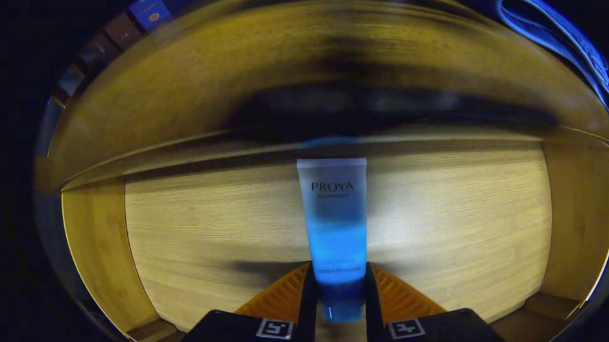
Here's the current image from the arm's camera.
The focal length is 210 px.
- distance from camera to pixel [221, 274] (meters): 0.144
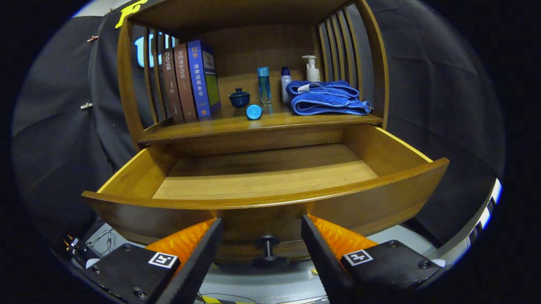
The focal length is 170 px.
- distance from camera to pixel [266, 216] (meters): 0.133
